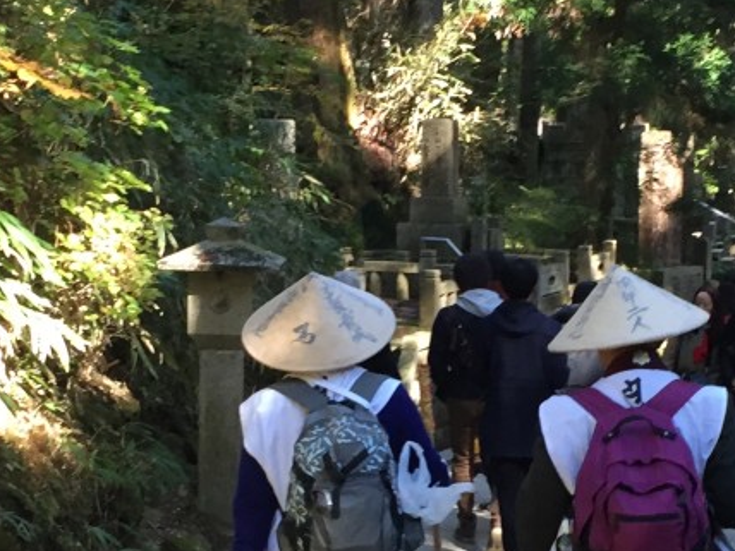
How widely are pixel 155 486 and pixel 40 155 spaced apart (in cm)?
215

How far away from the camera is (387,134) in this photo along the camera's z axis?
90.0 ft

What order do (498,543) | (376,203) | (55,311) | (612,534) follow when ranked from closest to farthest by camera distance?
(612,534)
(55,311)
(498,543)
(376,203)

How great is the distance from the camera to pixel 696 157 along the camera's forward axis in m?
38.0

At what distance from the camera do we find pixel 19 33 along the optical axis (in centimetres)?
830

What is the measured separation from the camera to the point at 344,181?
2000 centimetres

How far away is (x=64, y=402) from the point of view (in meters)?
9.07

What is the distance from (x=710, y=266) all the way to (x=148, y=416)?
2566cm

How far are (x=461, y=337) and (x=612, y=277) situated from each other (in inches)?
196

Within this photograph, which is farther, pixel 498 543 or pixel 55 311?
pixel 498 543

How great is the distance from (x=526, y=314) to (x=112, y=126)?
2847 millimetres

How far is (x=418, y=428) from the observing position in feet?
15.8

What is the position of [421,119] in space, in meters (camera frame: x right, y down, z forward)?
(0.84, -2.40, 26.78)

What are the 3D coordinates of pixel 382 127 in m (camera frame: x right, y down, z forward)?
(0.24, -2.32, 27.34)

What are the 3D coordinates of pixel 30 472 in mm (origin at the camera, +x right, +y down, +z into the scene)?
(-1538, 902, 7843)

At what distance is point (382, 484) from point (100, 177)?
14.5ft

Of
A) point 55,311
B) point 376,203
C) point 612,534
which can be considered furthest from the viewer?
point 376,203

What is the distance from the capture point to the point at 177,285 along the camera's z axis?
434 inches

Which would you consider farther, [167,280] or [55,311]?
[167,280]

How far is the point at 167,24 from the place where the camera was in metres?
12.4

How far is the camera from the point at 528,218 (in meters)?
30.4

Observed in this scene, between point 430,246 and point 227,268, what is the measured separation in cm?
1411

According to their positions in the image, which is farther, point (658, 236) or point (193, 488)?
point (658, 236)
